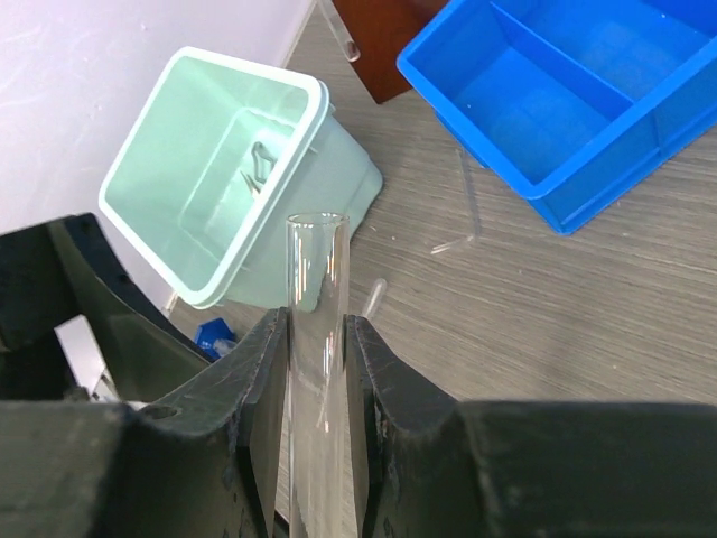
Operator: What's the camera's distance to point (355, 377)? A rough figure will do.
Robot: 11 cm.
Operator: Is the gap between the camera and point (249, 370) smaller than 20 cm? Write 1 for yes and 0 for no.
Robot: 1
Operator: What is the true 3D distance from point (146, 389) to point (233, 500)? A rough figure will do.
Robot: 19 cm.
